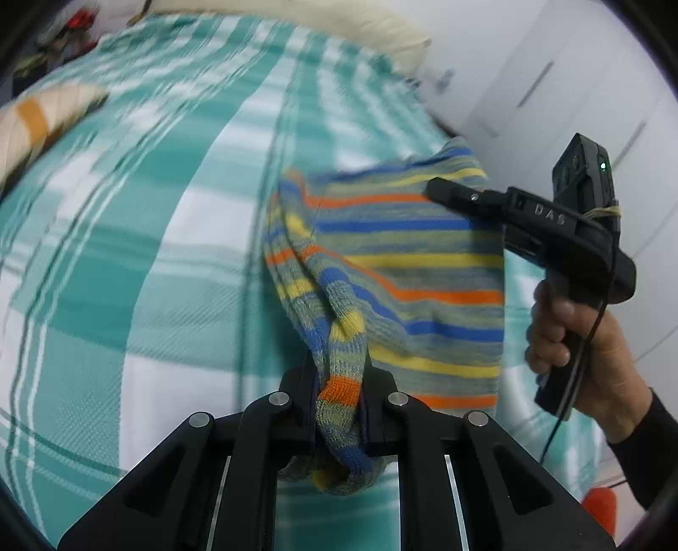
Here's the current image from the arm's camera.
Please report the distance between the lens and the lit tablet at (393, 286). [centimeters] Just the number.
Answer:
No lit tablet visible.
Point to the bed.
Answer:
(139, 262)
